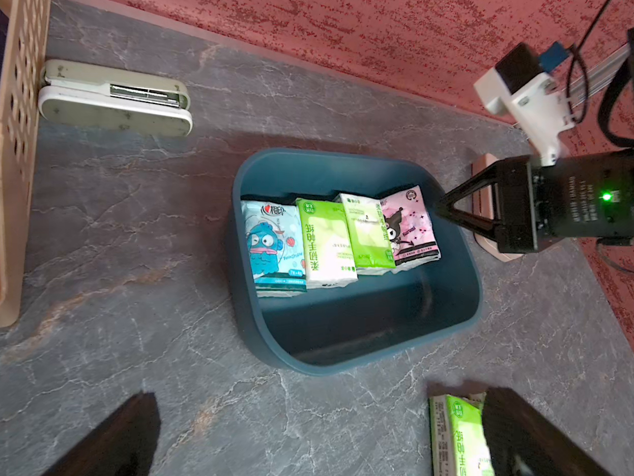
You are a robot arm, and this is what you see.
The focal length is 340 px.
Input: If air were blown at the stapler from the outside inward toward the photo's middle, which way would the stapler be pushed, left or right?
A. right
B. left
Output: A.
Input: Is the stapler closer to the right or left edge of the photo?
A. right
B. left
Output: B.
